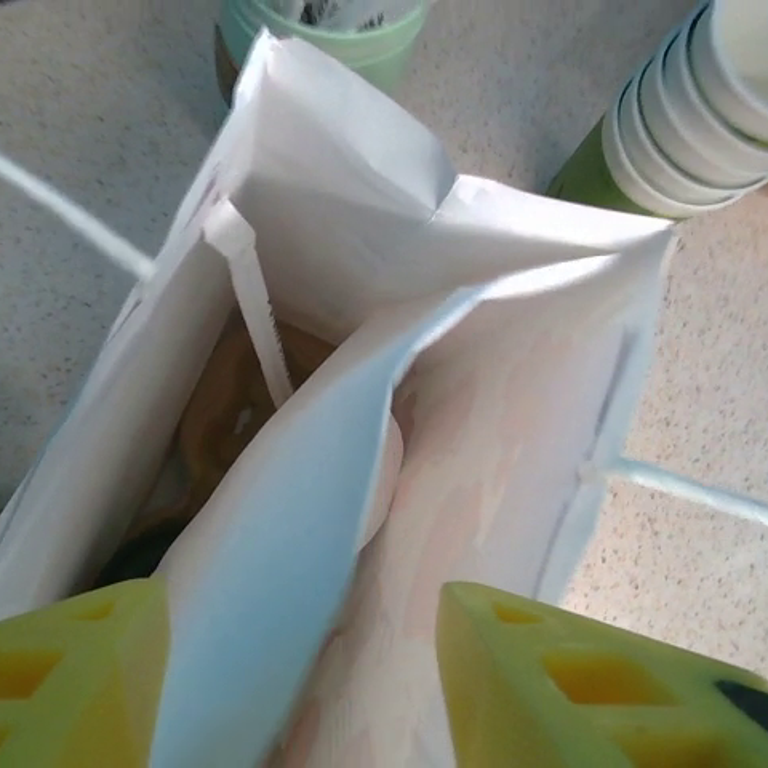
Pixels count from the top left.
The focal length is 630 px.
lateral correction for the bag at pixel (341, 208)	right
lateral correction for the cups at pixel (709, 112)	right
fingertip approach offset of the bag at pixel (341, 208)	10.8 centimetres
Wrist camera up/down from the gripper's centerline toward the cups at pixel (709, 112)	up
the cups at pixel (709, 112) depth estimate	27.5 centimetres
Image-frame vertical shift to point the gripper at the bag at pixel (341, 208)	up
